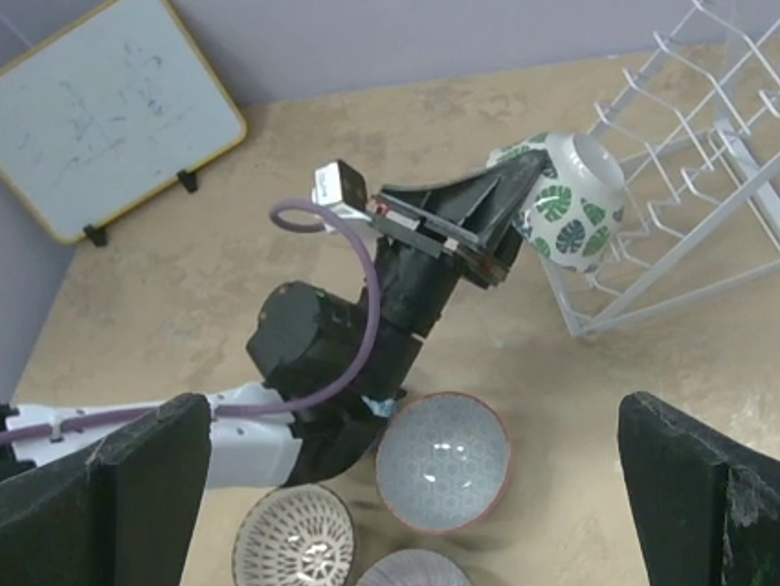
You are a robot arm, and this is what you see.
1. What lateral offset do the fingertips have to make up to be aligned with the green-and-white leaf-patterned bowl at (571,215)? Roughly is fine.
right: 11 cm
2. how far in front of the tool tip is the green-and-white leaf-patterned bowl at (571,215), along the approach
Roughly is fine.
roughly 29 cm
